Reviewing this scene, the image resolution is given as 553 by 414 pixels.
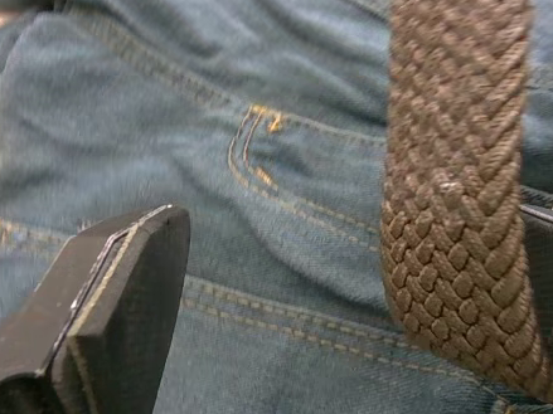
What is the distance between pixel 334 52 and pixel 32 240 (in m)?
0.151

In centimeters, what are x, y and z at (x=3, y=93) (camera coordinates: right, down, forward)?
(-12.1, -5.0, 23.0)

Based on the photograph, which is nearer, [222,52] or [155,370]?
[155,370]

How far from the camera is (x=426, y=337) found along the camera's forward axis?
8.2cm

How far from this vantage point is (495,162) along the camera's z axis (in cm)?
7.1

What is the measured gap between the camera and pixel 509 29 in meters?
0.071

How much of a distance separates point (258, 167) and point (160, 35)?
0.096 meters

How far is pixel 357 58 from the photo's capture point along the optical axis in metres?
0.223

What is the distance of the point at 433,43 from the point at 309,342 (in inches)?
4.26

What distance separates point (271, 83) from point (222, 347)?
12.0cm

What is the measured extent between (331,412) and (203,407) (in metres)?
0.041

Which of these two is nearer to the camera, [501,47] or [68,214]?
[501,47]

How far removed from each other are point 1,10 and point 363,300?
0.269m

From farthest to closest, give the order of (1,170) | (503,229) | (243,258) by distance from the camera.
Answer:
1. (1,170)
2. (243,258)
3. (503,229)

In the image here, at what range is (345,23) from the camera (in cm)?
23.9

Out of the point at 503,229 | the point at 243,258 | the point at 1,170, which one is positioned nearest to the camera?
the point at 503,229

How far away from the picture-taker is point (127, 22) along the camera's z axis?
249mm

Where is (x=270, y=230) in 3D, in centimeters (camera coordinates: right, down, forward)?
(-0.2, 0.9, 18.2)

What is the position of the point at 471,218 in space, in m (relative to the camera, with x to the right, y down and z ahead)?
(0.029, 0.002, 0.073)

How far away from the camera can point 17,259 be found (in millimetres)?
198

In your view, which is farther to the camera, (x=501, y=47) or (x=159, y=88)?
(x=159, y=88)

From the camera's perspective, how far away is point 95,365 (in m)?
0.063

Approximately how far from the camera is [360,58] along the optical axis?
0.223 m
